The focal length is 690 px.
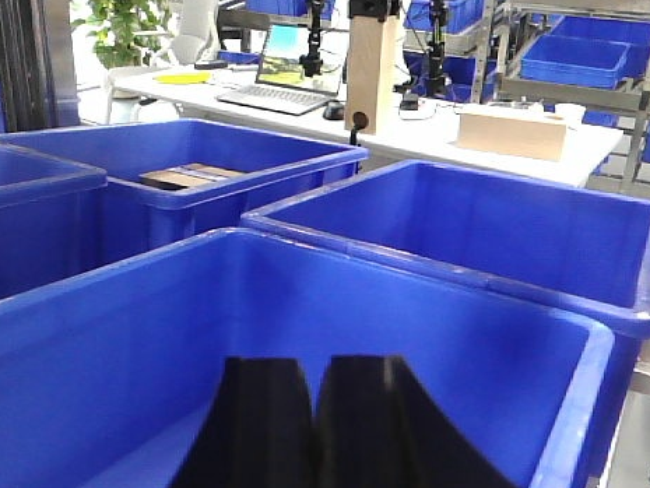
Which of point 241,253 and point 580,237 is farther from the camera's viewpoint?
point 580,237

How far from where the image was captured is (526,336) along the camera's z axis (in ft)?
1.675

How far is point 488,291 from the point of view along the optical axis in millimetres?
500

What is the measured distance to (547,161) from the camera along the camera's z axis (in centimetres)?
144.8

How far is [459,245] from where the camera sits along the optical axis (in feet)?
3.557

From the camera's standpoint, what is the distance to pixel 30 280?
0.633m

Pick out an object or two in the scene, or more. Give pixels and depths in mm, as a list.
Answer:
- steel post (30, 14): 923 mm

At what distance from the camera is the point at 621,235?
3.177 ft

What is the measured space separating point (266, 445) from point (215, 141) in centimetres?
101.3

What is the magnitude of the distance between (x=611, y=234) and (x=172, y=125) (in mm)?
655

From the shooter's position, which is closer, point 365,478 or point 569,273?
point 365,478

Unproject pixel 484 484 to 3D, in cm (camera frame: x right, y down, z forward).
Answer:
(1.9, 2.8, 8.4)

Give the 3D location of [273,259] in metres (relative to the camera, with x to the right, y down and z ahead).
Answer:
(-0.043, 0.013, 0.569)

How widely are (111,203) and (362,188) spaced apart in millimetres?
275

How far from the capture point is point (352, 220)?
2.545 feet

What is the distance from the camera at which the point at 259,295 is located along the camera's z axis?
0.583m

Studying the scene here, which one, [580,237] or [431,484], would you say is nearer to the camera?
[431,484]

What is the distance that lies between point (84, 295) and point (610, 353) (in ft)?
1.163
